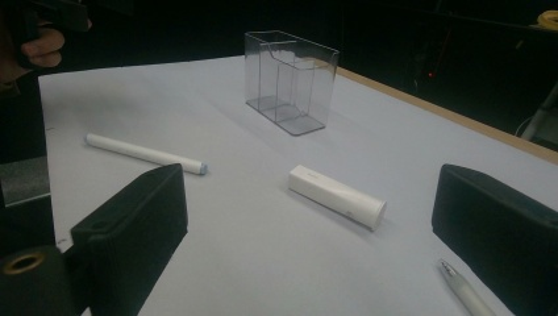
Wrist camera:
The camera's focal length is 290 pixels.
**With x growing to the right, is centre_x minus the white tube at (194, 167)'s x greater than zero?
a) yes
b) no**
a

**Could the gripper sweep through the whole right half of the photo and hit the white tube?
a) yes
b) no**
b

